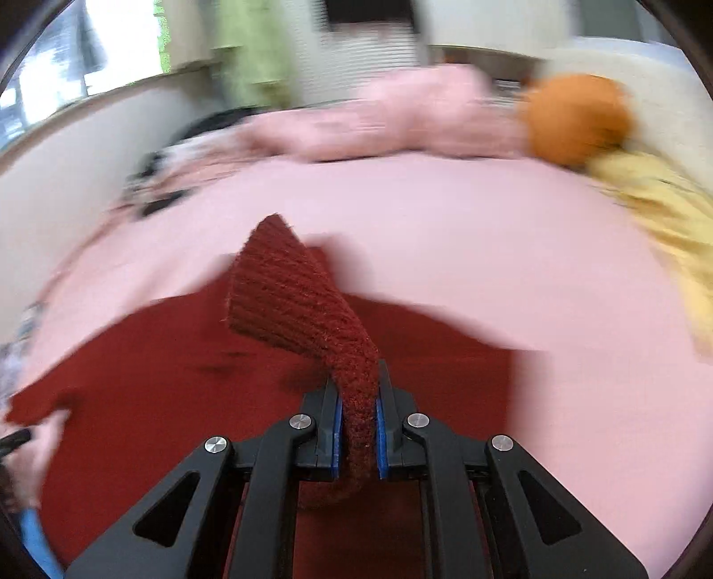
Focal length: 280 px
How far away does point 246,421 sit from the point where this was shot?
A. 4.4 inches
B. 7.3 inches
B

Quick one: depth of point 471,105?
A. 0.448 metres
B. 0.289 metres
A

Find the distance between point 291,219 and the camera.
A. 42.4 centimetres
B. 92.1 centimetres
A

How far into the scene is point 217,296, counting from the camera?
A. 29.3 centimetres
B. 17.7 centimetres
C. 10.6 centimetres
A

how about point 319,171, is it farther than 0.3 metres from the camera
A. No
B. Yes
B

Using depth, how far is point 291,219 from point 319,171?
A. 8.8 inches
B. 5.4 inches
A

